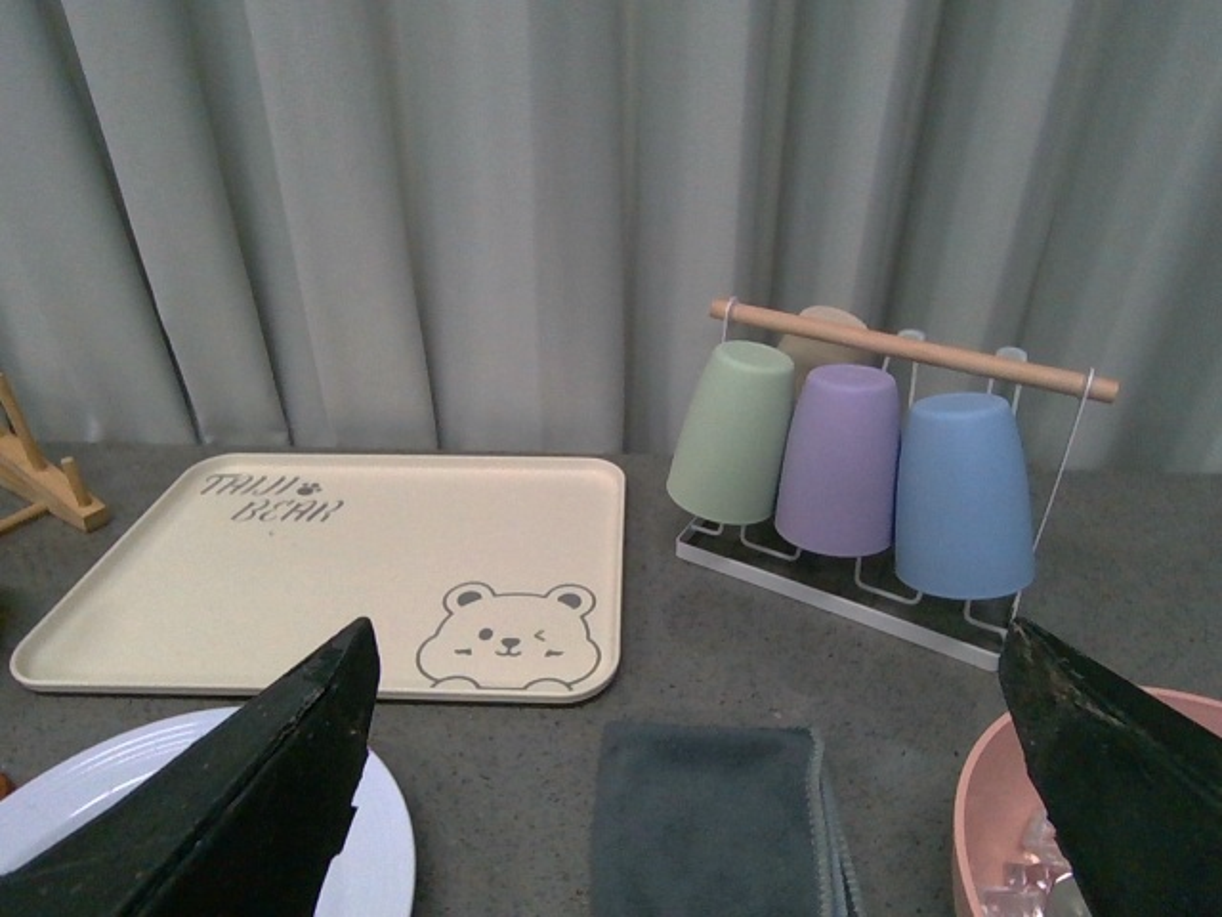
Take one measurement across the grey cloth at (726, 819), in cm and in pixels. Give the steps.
Actual size ≈ 12.2 cm
Endpoints: (594, 819), (837, 819)
Apparent size = 837 - 594 = 243 px
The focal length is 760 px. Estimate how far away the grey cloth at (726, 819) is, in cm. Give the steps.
Distance from the camera = focal length · actual size / apparent size = 760 · 12.2 / 243 = 38.2 cm
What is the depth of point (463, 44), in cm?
54.0
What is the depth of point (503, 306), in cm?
64.4
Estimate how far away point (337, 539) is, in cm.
60.1
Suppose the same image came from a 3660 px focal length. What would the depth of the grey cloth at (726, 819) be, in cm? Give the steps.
Distance from the camera = focal length · actual size / apparent size = 3660 · 12.2 / 243 = 183.8 cm
